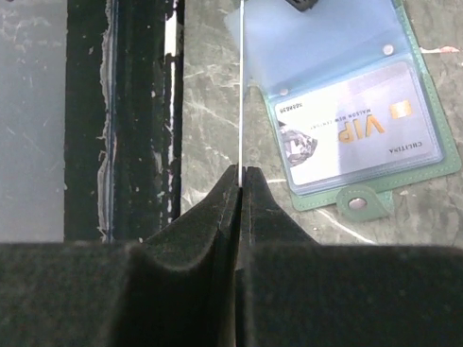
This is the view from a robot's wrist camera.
I need the width of the pale credit card at x=356, y=126.
1: 0.059 m 2: 0.039 m 3: 0.017 m 4: 0.026 m
1
How long is the pale credit card at x=356, y=126, as best you can tell?
1: 0.091 m 2: 0.042 m
1
